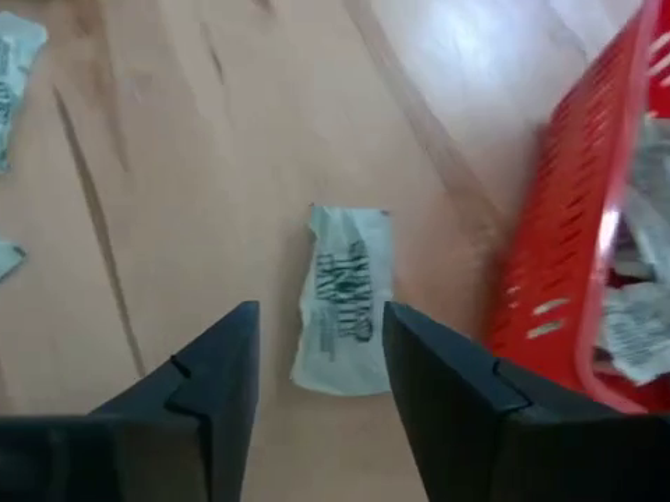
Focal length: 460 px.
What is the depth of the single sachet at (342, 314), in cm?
14.4
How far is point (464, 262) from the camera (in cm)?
16.0
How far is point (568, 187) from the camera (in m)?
0.14
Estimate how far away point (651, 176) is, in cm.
14.8
